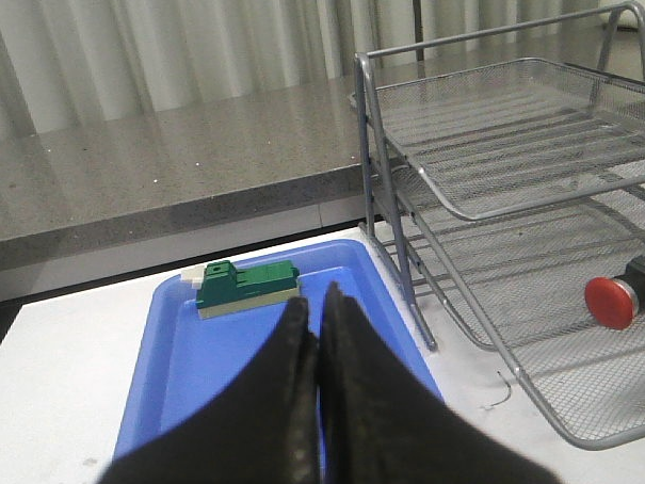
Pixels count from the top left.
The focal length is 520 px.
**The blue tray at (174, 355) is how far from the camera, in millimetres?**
560 mm.

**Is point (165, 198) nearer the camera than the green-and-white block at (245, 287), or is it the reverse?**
The green-and-white block at (245, 287).

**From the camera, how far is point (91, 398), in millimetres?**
526 mm.

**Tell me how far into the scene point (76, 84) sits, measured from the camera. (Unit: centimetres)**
120.1 cm.

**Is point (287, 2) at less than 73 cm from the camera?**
No.

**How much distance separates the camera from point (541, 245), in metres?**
0.618 m.

